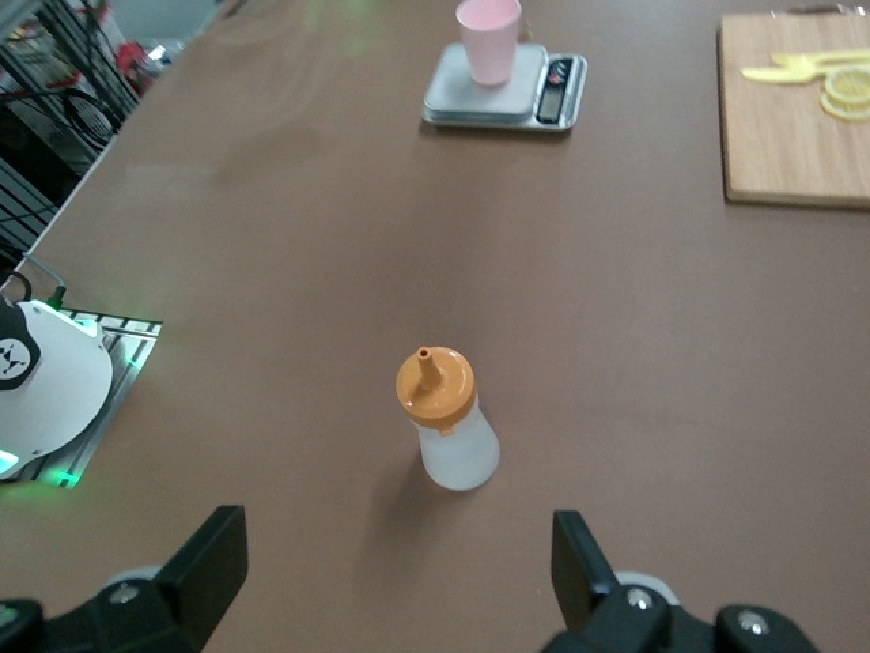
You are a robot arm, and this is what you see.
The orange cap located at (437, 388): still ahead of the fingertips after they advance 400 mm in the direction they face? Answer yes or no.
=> no
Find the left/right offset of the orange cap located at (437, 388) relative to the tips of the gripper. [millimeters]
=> 11 to the right
